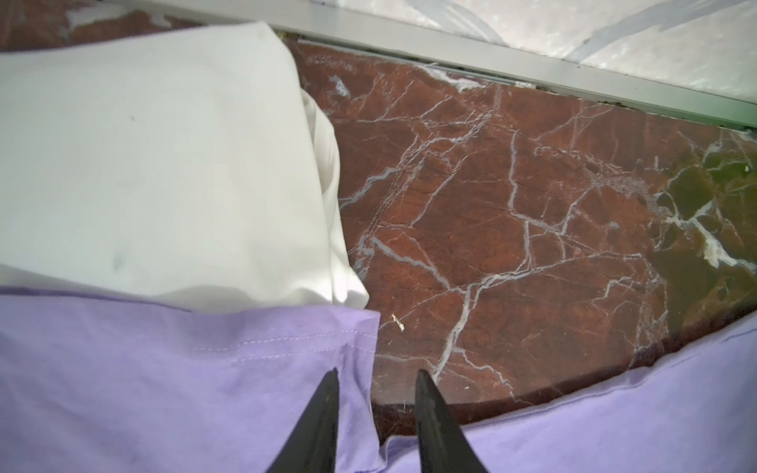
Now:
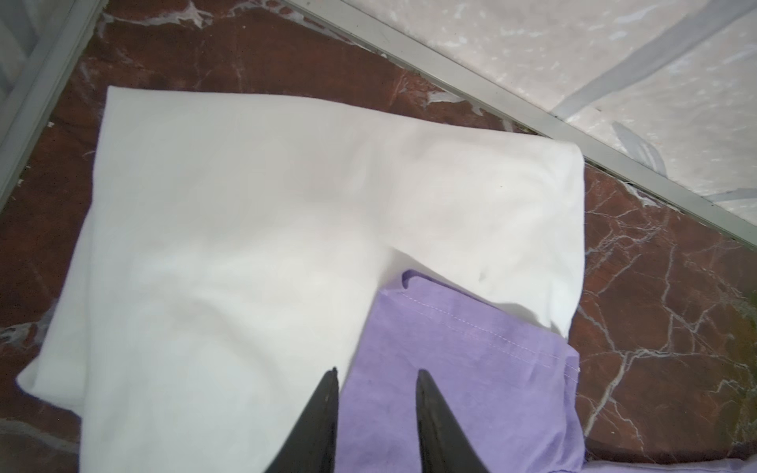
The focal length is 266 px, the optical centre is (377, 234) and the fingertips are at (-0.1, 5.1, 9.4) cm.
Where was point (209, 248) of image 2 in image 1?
out of view
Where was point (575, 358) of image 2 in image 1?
[372, 320]
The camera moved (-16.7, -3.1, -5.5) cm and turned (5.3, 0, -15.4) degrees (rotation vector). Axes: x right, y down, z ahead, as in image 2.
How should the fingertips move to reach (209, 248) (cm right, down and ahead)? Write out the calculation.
Same point in image 1: out of view, so can't triangulate
Depth by eye ≈ 13.6 cm
Right of the camera = (x − centre x) × depth / focal length = (209 − 377) × 13.6 / 266 = -8.6 cm
Down from the camera = (y − centre y) × depth / focal length = (248 − 234) × 13.6 / 266 = 0.7 cm
Offset = (right, down, depth) − fingertips = (-8.6, 0.7, 13.6) − (-0.1, 5.1, 9.4) = (-8.5, -4.4, 4.2) cm
Between the fingers? no
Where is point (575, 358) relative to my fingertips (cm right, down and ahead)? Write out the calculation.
Same point in image 1: (372, 320)
Lens distortion: small
With the camera's turn undone = (372, 320) rotated by (-5.3, 0, 15.4) degrees = (345, 343)
Parallax in x = 345 − 575 = -230 px
Pixels from centre = 345 − 377 = -32 px
Depth = (focal length × move right − pixels from centre × move ahead) / parallax = (266 × (-16.7) − (-32) × (-5.5)) / (-230) = (-4442.2 − 176) / (-230) = -4618.2 / (-230) = 20.1 cm
Right of the camera ≈ 15.0 cm
Down from the camera ≈ 8.8 cm
Offset = (right, down, depth) − fingertips = (15.0, 8.8, 20.1) − (-0.1, 5.1, 9.4) = (15.1, 3.7, 10.7) cm
Between the fingers? no
